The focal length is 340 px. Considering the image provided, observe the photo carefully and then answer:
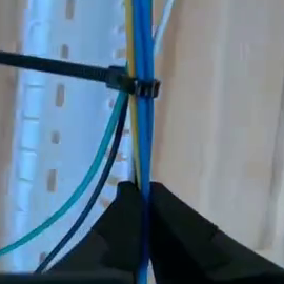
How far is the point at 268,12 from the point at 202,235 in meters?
0.223

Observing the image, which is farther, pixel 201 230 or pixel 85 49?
pixel 85 49

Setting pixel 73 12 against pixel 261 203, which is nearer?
pixel 73 12

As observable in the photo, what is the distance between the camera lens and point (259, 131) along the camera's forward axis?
0.256 m

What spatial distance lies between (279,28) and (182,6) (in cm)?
8.5

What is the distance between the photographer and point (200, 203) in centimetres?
23.6

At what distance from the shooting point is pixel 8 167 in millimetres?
171

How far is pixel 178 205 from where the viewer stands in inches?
3.54

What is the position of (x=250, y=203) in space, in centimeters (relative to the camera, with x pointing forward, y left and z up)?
(25.8, -8.0, -4.6)

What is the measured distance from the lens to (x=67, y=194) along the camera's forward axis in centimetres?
18.9

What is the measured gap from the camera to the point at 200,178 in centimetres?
23.4

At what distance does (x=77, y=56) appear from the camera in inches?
7.24

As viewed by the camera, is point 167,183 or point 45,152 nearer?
point 45,152

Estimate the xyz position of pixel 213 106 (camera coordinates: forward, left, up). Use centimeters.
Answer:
(23.4, -4.8, 2.3)

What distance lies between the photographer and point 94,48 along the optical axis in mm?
188

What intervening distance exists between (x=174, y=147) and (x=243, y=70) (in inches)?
2.97

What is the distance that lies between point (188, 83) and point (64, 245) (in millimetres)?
125
